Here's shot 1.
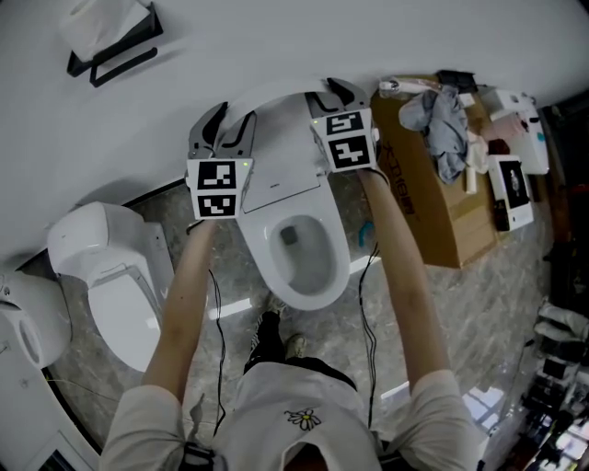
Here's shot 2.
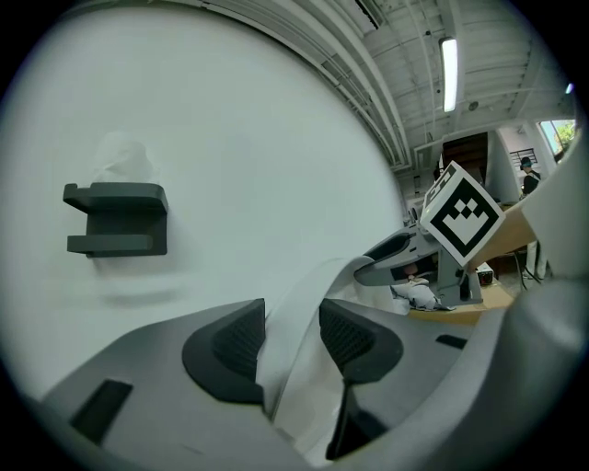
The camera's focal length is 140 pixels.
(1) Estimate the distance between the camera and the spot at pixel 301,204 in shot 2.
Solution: ~471 mm
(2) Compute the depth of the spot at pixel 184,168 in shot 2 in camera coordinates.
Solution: ~239 mm
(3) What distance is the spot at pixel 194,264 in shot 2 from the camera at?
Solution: ~242 mm
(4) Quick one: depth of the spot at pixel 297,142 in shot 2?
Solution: ~505 mm
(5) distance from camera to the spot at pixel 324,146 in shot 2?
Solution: ~651 mm
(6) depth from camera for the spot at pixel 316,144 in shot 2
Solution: ~604 mm
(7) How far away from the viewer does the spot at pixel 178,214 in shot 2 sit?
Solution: ~230 mm
